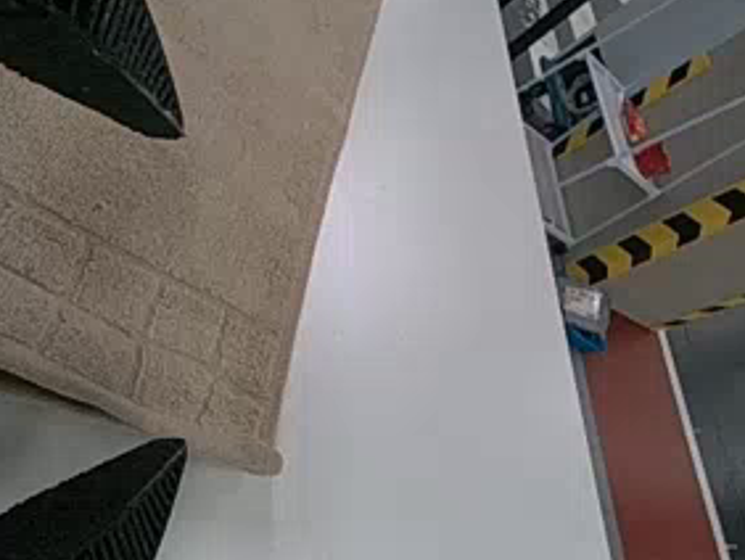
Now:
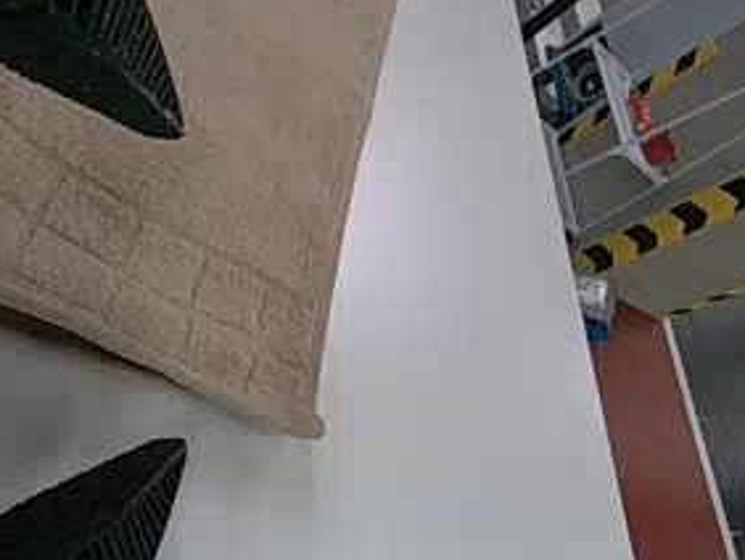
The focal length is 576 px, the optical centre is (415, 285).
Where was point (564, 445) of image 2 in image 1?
[544, 471]
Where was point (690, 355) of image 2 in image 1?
[686, 366]
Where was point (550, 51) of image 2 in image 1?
[545, 62]
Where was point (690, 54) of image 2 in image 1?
[683, 66]
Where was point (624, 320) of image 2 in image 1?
[619, 332]
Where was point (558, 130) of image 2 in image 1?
[552, 141]
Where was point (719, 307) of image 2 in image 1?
[715, 318]
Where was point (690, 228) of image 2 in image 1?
[684, 239]
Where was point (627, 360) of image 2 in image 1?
[622, 371]
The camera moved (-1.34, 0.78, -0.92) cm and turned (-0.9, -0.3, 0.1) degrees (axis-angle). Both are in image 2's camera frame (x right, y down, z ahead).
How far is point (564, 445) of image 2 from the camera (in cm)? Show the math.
Same point in image 1: (544, 471)
Lens distortion: small
With the camera's turn undone = (544, 471) rotated by (0.9, 0.3, -0.1) degrees = (547, 461)
Shift in x = 547 - 564 = -17 px
Pixels from centre = 547 - 415 = 132 px
Depth = (focal length * move right - pixels from centre * move ahead) / shift = (576 * (-1.34) - 132 * (-0.92)) / (-17) = (-771.84 - (-121.44)) / (-17) = -650.4 / (-17) = 38.3 cm
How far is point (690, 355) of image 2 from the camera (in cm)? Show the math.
Same point in image 1: (686, 366)
Lens distortion: small
With the camera's turn undone = (686, 366) rotated by (0.9, 0.3, -0.1) degrees = (689, 357)
Shift in y = 357 - 355 = 2 px, too small to triangulate
Depth by eye ~ 298.2 cm
